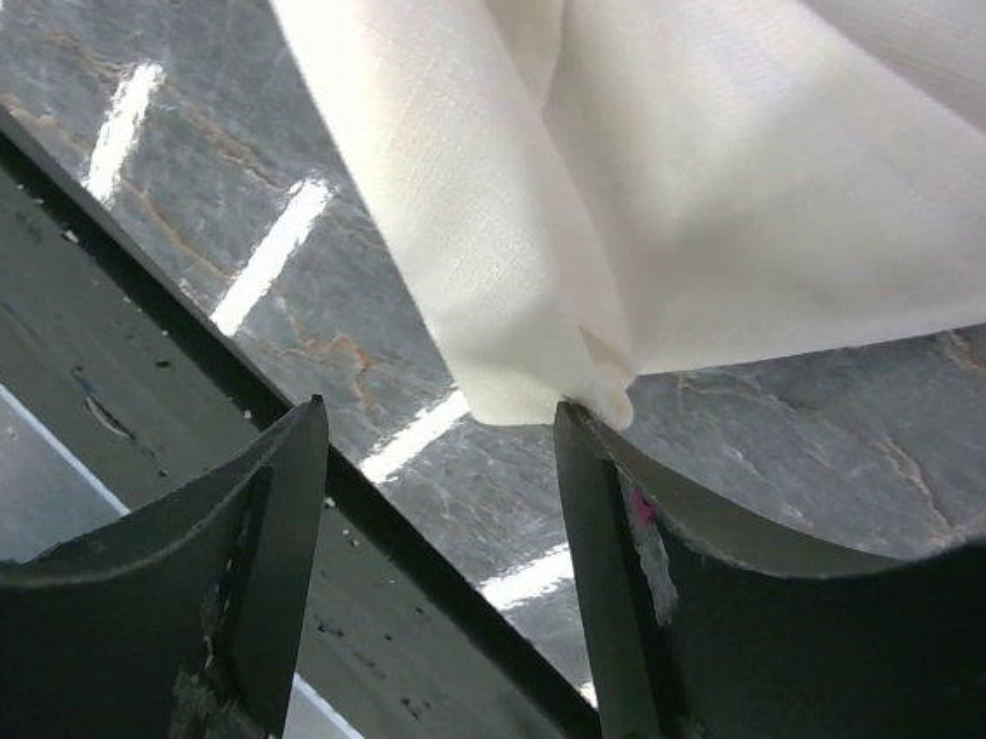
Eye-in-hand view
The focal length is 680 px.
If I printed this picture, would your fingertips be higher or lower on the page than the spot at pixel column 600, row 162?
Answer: lower
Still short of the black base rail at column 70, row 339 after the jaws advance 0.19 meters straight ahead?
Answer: no
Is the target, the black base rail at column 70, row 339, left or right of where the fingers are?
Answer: left
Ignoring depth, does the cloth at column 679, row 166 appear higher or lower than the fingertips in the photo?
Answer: higher
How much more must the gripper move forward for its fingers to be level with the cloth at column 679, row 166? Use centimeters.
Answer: 2.6 centimeters
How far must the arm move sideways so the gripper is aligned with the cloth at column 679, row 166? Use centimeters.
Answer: 4.6 centimeters to the right
